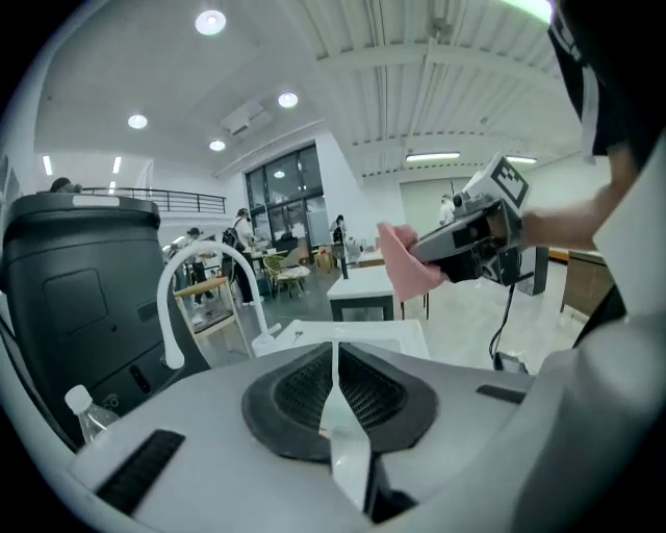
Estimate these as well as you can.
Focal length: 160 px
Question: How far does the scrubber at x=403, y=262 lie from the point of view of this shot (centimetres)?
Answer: 16.2 cm from the camera.

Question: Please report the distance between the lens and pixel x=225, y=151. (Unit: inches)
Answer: Estimated at 174.5 in.

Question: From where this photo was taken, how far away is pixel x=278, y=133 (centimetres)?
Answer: I'd estimate 432.6 cm.

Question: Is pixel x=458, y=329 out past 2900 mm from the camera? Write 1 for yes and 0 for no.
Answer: 0

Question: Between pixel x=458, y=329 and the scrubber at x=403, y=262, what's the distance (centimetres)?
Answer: Close to 201.3 cm.

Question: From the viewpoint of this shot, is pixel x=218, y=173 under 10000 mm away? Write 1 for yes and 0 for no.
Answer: 1

